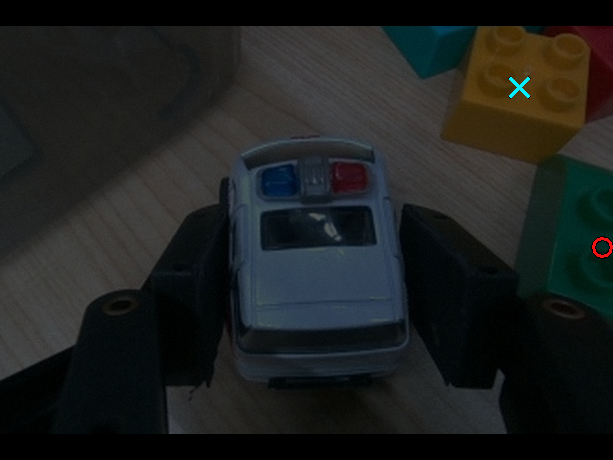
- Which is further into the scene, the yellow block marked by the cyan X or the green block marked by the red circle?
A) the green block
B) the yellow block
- B
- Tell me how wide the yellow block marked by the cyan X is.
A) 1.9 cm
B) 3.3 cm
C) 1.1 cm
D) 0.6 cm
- B
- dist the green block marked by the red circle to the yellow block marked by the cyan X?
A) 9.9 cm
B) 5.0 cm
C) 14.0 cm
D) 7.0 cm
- B
